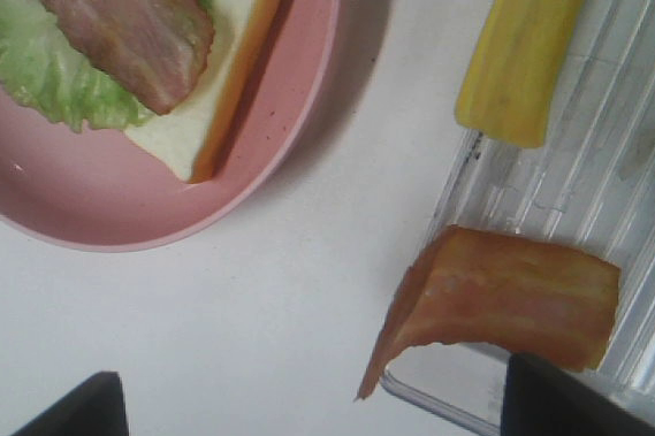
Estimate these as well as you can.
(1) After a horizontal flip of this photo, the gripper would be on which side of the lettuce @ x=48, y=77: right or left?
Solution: left
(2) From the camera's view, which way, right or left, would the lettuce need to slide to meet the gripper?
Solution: right
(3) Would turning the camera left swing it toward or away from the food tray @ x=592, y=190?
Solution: away from
